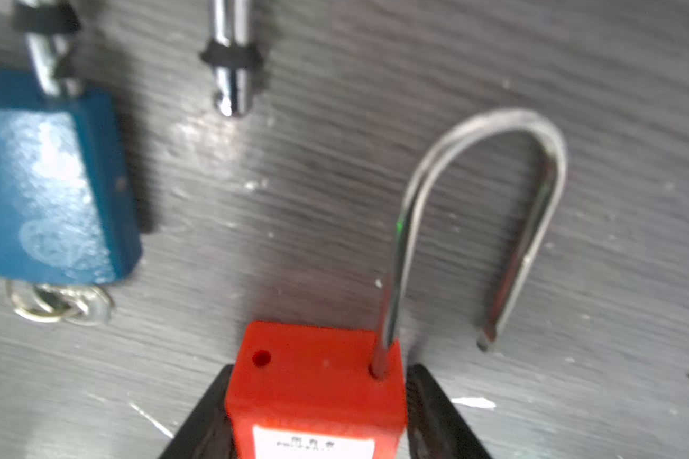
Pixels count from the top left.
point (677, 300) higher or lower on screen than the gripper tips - Higher
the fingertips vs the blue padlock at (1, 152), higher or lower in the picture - Lower
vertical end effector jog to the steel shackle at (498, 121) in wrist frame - Up: 7 centimeters
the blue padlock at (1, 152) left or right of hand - Left
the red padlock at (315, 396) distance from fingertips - 2 centimeters
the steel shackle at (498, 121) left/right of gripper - Right
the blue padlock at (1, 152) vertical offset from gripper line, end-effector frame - Up: 7 centimeters
